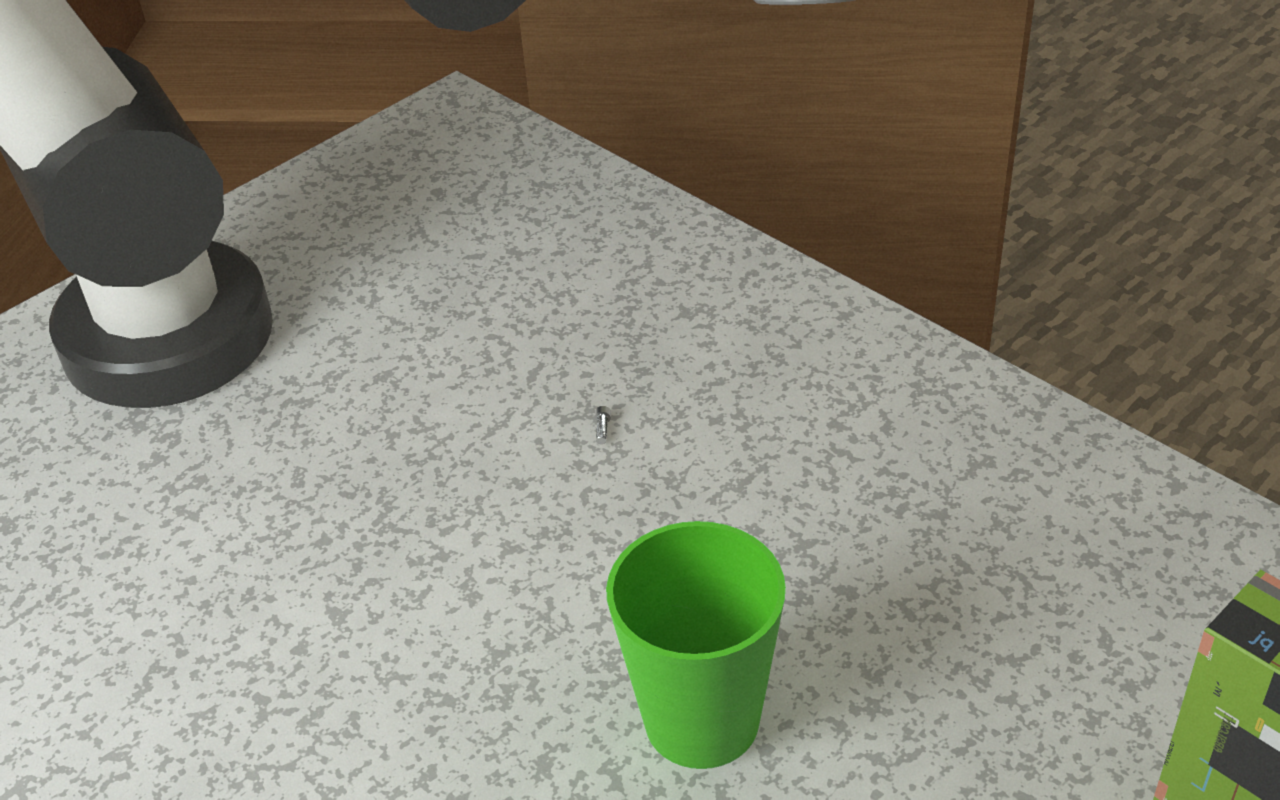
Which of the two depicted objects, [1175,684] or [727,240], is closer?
[1175,684]

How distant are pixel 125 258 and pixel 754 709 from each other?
0.428m

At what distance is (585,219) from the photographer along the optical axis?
1.039 m

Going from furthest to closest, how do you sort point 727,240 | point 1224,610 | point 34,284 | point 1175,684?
point 34,284
point 727,240
point 1175,684
point 1224,610

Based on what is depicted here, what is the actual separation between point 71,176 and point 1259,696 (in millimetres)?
619

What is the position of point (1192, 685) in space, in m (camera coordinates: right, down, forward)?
(0.207, 0.107, 0.587)

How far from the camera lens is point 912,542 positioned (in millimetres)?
816

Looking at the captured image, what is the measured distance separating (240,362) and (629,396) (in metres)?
0.235

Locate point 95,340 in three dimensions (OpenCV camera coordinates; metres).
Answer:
(-0.320, -0.035, 0.920)

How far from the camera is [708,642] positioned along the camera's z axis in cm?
74.4

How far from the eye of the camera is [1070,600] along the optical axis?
2.566 feet

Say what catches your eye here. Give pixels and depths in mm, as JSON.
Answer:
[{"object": "cup", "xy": [698, 613], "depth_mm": 733}]

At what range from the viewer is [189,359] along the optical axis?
907 millimetres

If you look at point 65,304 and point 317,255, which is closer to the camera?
point 65,304

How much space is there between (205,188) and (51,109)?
3.56 inches

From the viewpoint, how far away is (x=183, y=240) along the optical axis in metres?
0.871

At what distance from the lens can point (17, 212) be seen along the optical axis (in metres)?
1.415

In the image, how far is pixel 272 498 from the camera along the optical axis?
34.07 inches
